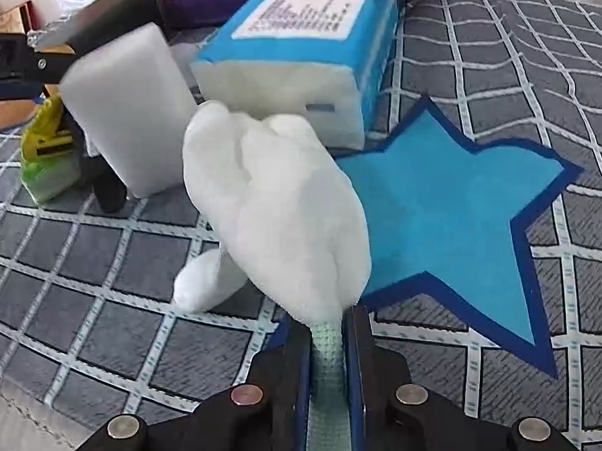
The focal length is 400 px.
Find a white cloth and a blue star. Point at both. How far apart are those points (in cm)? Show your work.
White cloth: pixel (279, 203), depth ≈ 11.6 cm
Blue star: pixel (451, 206), depth ≈ 17.5 cm
Gap in the image plane ≈ 7.0 cm
Depth gap = 17.5 - 11.6 = 5.9 cm
Straight-line distance = √(gap in the image plane² + depth gap²) = √(7.0² + 5.9²) = 9.2 cm
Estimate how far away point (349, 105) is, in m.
0.189
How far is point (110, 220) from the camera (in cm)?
19.7
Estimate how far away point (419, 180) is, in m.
0.189
